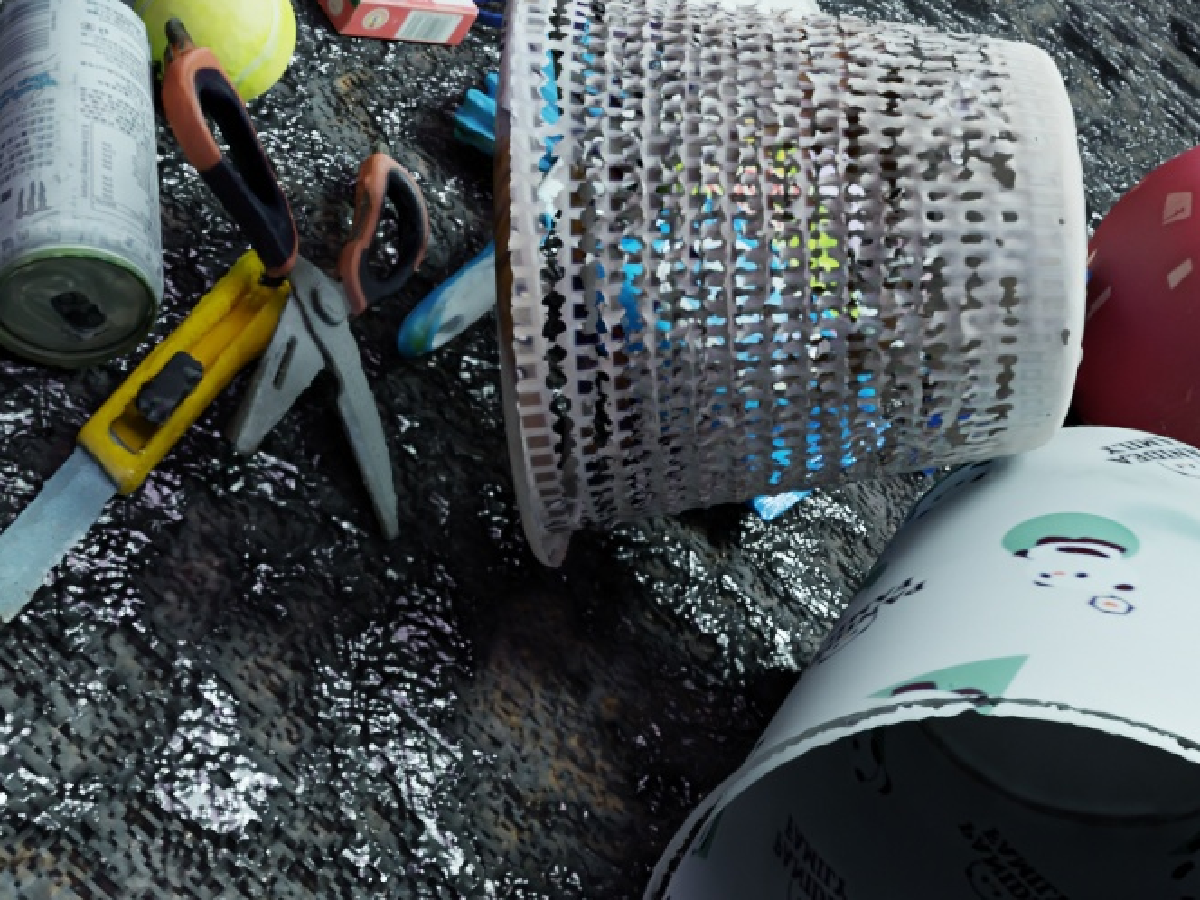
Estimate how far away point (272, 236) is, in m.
0.64
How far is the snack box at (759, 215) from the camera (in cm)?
87.6
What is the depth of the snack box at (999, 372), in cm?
89.6
